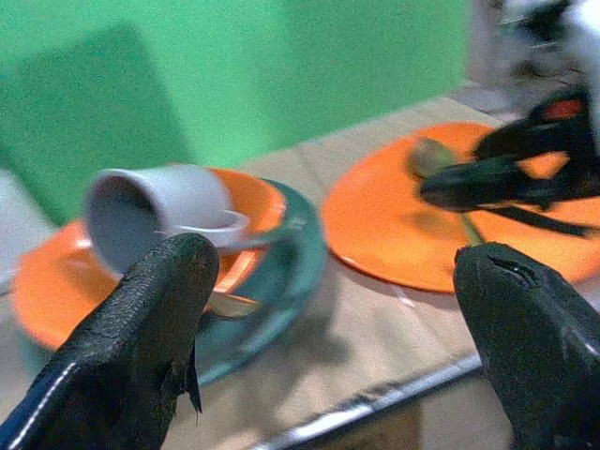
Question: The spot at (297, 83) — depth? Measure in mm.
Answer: About 434 mm.

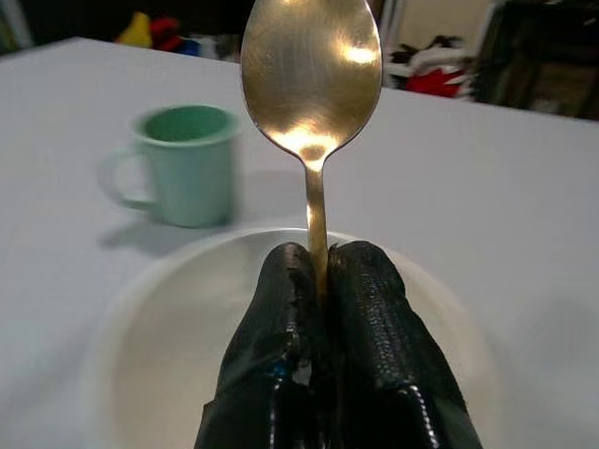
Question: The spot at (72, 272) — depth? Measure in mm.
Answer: About 292 mm.

